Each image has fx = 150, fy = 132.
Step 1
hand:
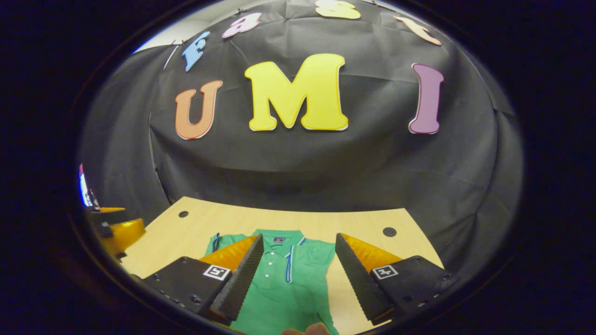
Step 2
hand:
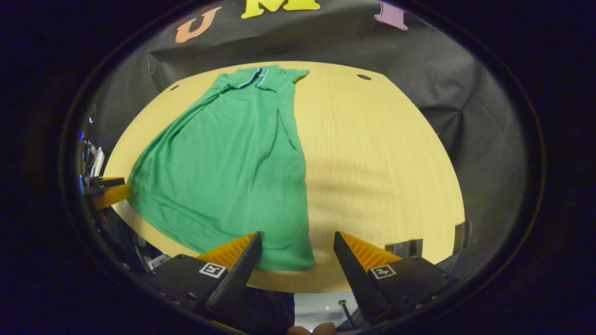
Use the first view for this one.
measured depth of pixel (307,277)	28.2 cm.
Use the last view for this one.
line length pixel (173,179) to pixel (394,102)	54.4 cm.
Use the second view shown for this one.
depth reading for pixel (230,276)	6.3 cm.
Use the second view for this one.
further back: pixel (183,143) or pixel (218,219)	Pixel (183,143).
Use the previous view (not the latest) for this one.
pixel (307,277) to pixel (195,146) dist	71.6 cm.
